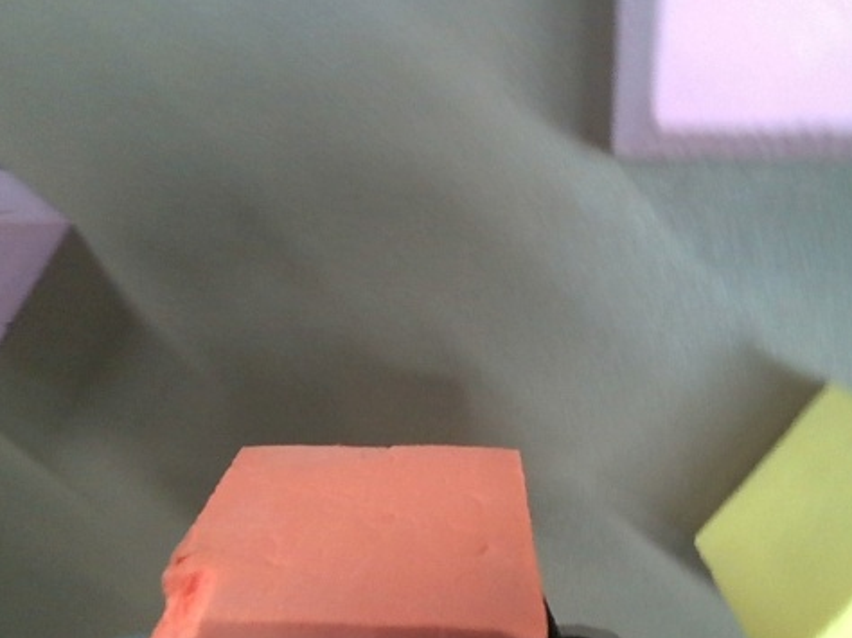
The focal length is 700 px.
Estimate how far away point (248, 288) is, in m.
0.20
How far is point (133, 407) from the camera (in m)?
0.22
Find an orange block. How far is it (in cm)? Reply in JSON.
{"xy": [355, 615], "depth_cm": 10.3}
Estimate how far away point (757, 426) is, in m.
0.19
